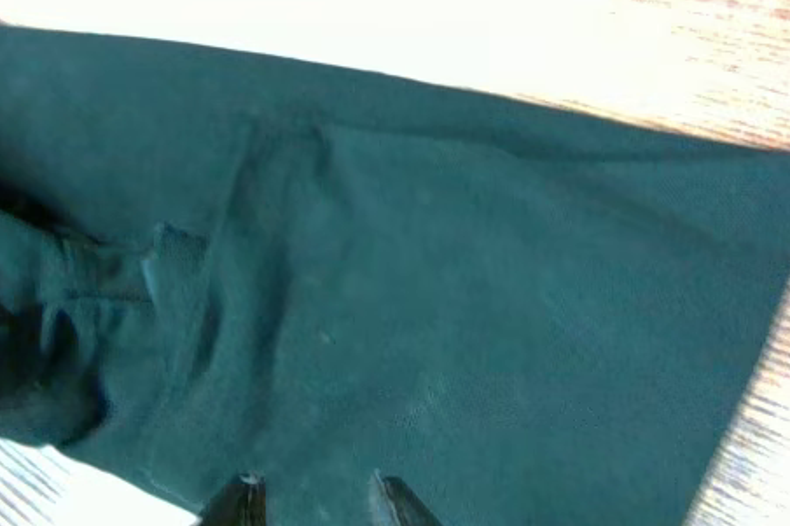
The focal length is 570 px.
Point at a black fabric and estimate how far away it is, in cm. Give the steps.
Position in the image: (200, 263)
Endpoints: (207, 497), (291, 61)
Size in pixels = sqrt((291 - 207)**2 + (497 - 61)**2) = 444 px
Real size ~ 16.8 cm
Distance from the camera = focal length * real size / size in pixels = 570 * 16.8 / 444 = 21.6 cm
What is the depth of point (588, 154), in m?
0.170
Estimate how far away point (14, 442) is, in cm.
27.7
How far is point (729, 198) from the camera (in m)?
0.154
